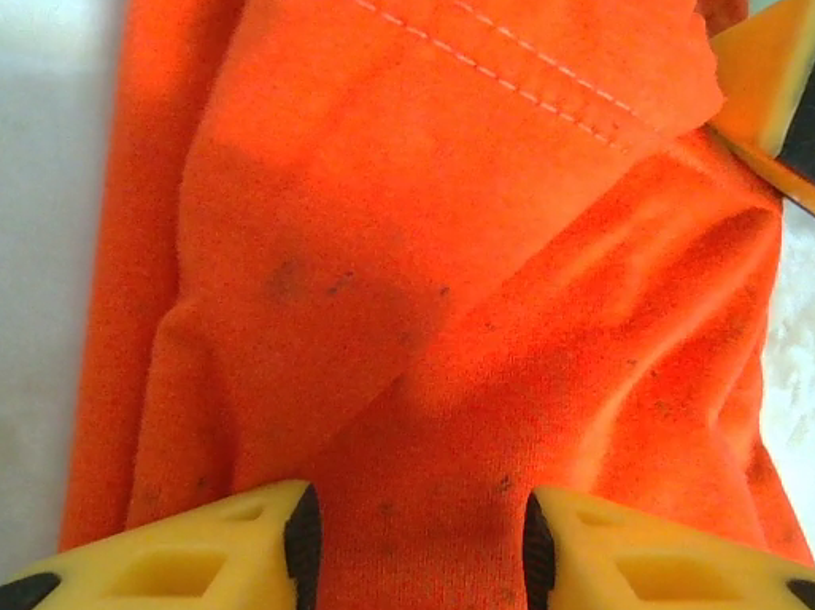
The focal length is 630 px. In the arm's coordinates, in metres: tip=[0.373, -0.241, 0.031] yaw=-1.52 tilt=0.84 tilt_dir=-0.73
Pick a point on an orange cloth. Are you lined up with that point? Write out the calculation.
Orange cloth: at (437, 261)
Going straight down, the gripper lands at: (409, 510)
Error right in the image ≈ 0.000 m
Error up in the image ≈ 0.037 m
Image right, in the arm's axes = (cos(yaw), sin(yaw)) = (cos(-1.52), sin(-1.52)) = (0.051, -0.999)
Image up, in the arm's axes = (-sin(yaw), cos(yaw)) = (0.999, 0.051)
Move = error right × image right + error up × image up = 0.000 × (0.051, -0.999) + 0.037 × (0.999, 0.051) = (0.037, 0.002) m
Goal = tip + move = (0.373, -0.241) + (0.037, 0.002) = (0.410, -0.239) m
Distance to move = √(0.037² + 0.002²) = 0.037 m
Lined up (within 0.02 m)? 0.037 ≥ 0.02, so no
